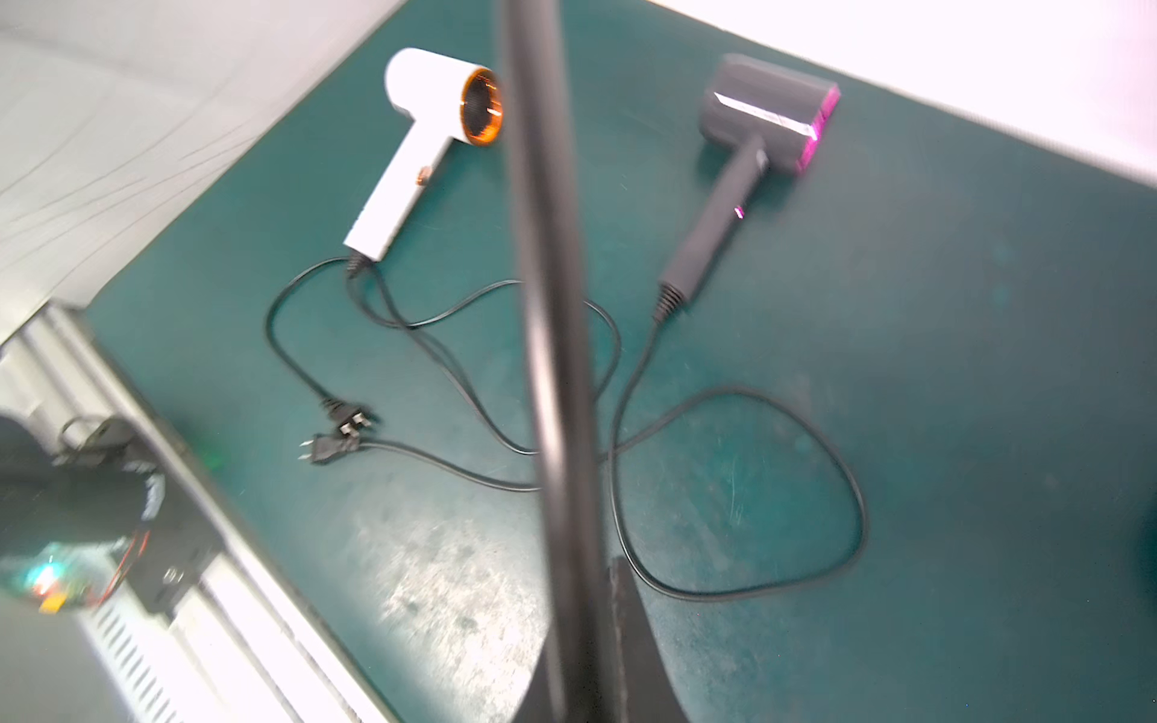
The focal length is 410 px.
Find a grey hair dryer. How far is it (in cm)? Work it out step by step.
Position in the image: (765, 111)
Edge pixels: (674, 307), (784, 69)
Span in the image = √((784 - 674)² + (307 - 69)²) = 262 px
Actual span ≈ 23.8 cm
Distance from the camera = focal length × actual span / span in the image = 410 × 23.8 / 262 = 37.2 cm
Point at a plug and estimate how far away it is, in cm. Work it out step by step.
Position in the image: (331, 447)
Edge pixels: (308, 449), (357, 449)
Span in the image = 357 - 308 = 49 px
Actual span ≈ 4.6 cm
Distance from the camera = focal length × actual span / span in the image = 410 × 4.6 / 49 = 38.5 cm
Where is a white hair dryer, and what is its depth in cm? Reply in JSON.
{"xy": [443, 91], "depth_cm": 43.9}
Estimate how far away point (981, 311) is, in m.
0.36
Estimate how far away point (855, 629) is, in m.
0.29
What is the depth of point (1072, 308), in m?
0.35
